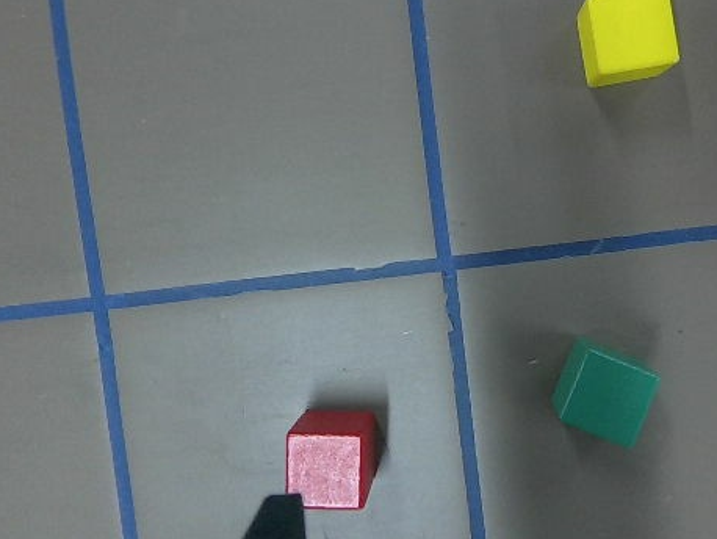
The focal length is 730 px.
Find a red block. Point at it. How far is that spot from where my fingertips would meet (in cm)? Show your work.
Where the fingertips would meet: at (520, 506), depth ≈ 16.0 cm
Red block: at (332, 450), depth ≈ 44.8 cm
Forward = object depth − fingertip depth = 44.8 − 16.0 = 28.8 cm
Right of the fingertips ≈ -9.4 cm
Down from the fingertips ≈ 6.9 cm
Straight-line distance = √(forward² + right² + down²) = √(28.8² + (-9.4)² + 6.9²) = 31.1 cm
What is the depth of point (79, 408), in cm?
49.8
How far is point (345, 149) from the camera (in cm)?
48.9
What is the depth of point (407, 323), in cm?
49.6
